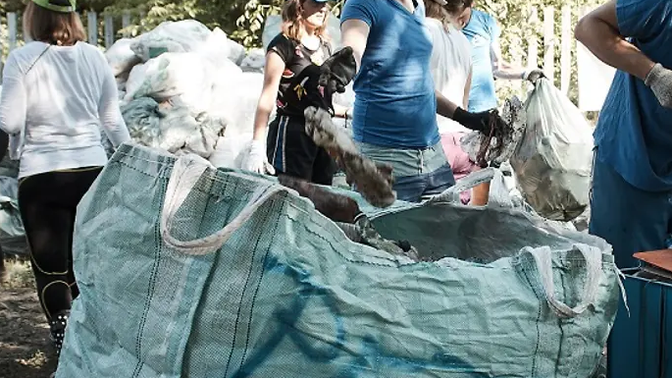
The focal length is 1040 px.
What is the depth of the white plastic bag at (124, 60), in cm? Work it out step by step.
Edge pixels: (104, 54), (136, 39)
True span ~ 24.7 cm
Span in the image = sqrt((136 - 104)**2 + (54 - 39)**2) = 35 px
Distance = focal length * true span / span in the image = 1040 * 24.7 / 35 = 733.9 cm
